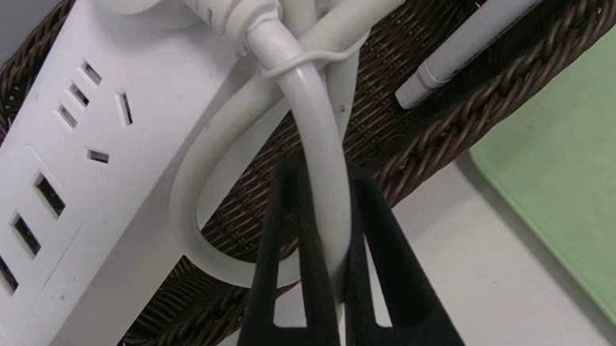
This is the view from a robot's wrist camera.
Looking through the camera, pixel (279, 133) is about 33.5 centimetres away.
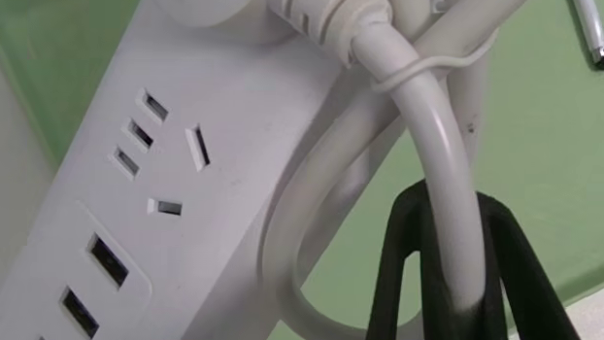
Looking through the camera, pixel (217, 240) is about 16.2 centimetres away.
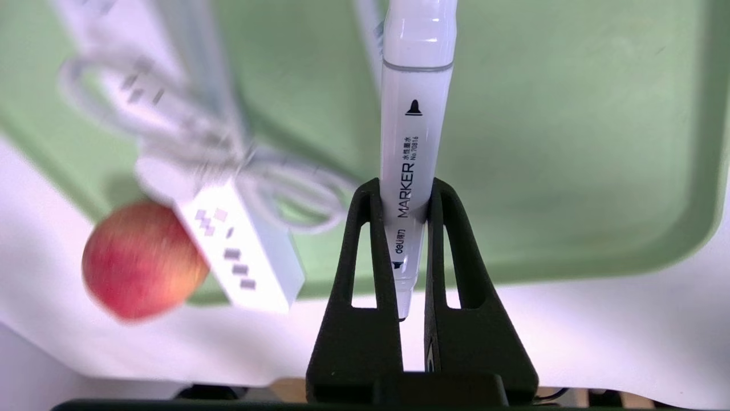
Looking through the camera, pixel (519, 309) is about 24.5 centimetres away.
